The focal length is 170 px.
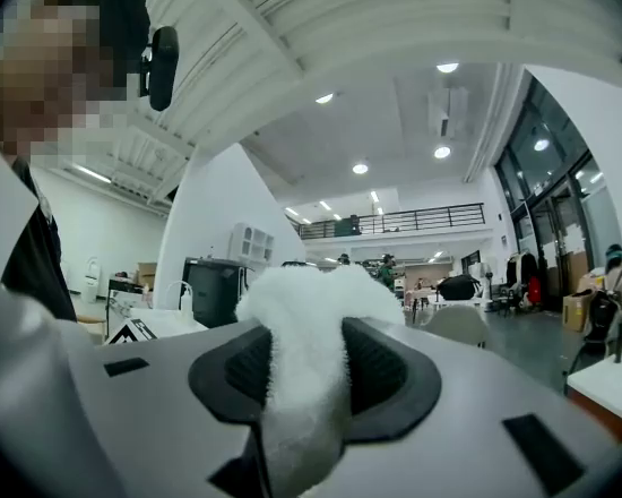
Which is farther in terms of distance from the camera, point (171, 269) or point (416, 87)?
point (416, 87)

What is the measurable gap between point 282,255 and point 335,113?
4.535 meters

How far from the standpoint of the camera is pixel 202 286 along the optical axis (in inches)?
59.97

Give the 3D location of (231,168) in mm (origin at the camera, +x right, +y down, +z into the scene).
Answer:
(-1648, -1620, 3072)

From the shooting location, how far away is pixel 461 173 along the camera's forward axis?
4.879m

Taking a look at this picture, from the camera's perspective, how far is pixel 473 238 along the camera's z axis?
4.609 m

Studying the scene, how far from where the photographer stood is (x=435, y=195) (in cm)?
552.3

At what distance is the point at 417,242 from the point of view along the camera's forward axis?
5512mm

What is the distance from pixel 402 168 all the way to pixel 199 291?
7362 millimetres

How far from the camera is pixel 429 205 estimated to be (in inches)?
221.72

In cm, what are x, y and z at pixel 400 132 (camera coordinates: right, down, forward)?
(308.0, -391.2, 459.6)

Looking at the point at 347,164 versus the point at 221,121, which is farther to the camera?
the point at 347,164

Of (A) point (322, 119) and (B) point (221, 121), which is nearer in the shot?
(B) point (221, 121)

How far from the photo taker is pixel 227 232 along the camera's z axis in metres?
3.070

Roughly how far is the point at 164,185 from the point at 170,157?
0.673 meters

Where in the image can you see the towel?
(312, 316)

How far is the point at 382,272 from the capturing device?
356.6cm

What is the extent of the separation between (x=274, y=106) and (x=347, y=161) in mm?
5886
